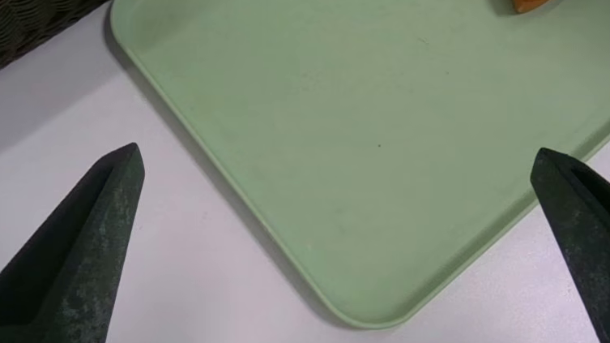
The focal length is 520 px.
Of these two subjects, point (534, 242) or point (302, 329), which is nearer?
point (302, 329)

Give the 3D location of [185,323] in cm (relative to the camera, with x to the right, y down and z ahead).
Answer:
(-6.7, 8.5, 28.9)

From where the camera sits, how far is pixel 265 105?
1.075 ft

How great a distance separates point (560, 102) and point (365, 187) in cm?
14.1

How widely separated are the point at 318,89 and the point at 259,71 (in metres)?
0.039

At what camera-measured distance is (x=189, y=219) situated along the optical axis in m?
0.306

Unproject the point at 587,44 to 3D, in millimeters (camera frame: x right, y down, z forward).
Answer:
(189, -85, 352)

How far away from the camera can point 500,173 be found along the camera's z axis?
1.056 feet

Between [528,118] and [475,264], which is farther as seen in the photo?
[528,118]

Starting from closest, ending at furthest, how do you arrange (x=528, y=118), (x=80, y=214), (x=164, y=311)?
(x=80, y=214) < (x=164, y=311) < (x=528, y=118)

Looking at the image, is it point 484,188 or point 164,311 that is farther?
point 484,188

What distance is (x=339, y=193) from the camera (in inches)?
12.33

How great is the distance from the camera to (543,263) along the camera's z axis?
1.010ft

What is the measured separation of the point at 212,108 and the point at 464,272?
181mm

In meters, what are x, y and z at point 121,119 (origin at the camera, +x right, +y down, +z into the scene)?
(-0.114, -0.032, 0.322)

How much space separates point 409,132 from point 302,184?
7.5 centimetres

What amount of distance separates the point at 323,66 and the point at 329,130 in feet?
0.144

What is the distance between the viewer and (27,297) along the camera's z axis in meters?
0.076

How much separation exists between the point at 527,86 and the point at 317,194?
0.156 m

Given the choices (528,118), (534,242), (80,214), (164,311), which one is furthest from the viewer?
(528,118)

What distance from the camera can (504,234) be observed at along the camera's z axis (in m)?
0.311

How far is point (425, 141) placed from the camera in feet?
1.069

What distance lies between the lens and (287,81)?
33.3cm
